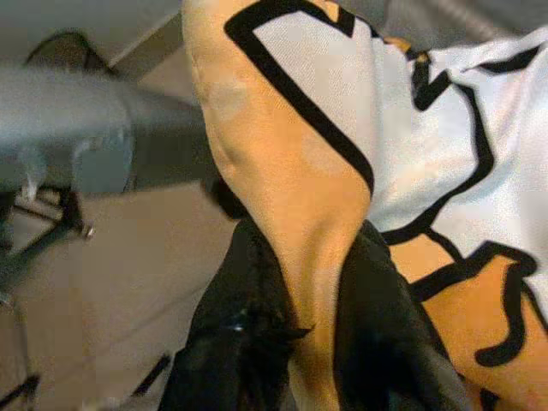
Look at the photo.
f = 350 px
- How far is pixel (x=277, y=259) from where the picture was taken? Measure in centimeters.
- Close to 6.7 centimeters.
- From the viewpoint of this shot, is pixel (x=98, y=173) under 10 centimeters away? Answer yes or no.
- No
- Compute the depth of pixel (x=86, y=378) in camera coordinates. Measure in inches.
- Around 33.6 inches.
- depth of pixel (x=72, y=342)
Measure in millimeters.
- It's 889 millimeters away.
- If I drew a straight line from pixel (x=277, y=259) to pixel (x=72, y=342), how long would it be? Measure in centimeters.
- It comes to 102.9 centimeters.
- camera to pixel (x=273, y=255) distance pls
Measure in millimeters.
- Pixel (x=273, y=255) sits about 68 millimeters away.
